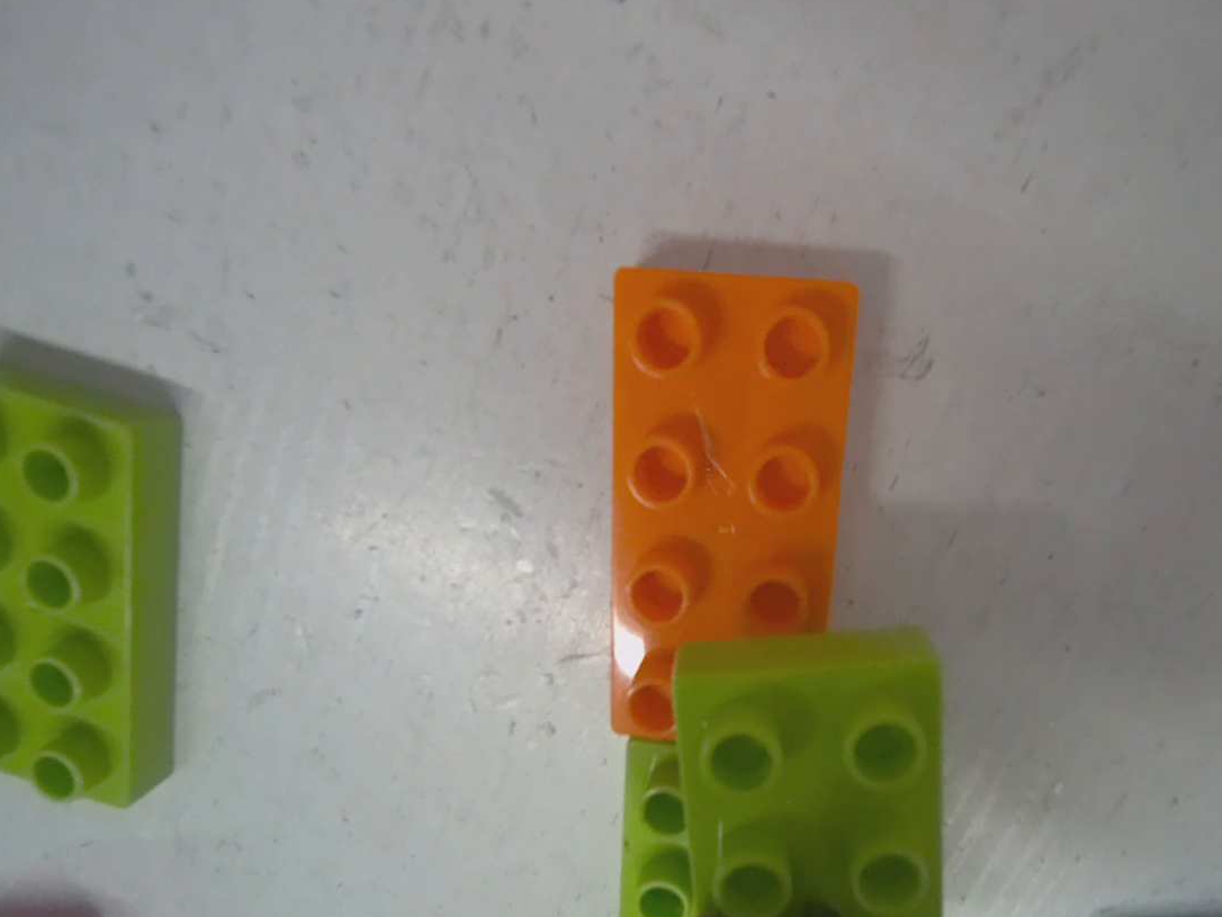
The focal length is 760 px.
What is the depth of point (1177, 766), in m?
0.119
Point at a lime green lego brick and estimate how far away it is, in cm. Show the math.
Pixel: (48, 541)
Opposite edges: (35, 786), (45, 379)
Size in the image = sqrt((45 - 35)^2 + (786 - 379)^2) = 407 px
Physical size: about 6.1 cm
Distance from the camera = focal length * physical size / size in the image = 760 * 6.1 / 407 = 11.4 cm
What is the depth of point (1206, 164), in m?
0.097
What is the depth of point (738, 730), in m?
0.090
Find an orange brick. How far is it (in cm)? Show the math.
Pixel: (731, 350)
Opposite edges: (615, 502), (838, 514)
Size in the image = sqrt((838 - 615)^2 + (514 - 502)^2) = 223 px
Physical size: about 3.0 cm
Distance from the camera = focal length * physical size / size in the image = 760 * 3.0 / 223 = 10.2 cm
